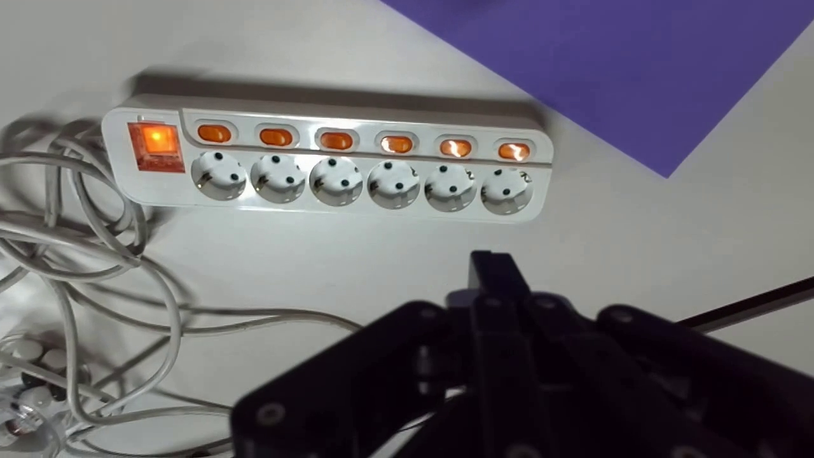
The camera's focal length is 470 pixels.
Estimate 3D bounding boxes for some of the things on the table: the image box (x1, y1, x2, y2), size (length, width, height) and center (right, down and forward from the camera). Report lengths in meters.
- white power strip: [102, 95, 553, 223]; [0.308, 0.077, 0.040]; [-0.052, -0.055, 0.349] m

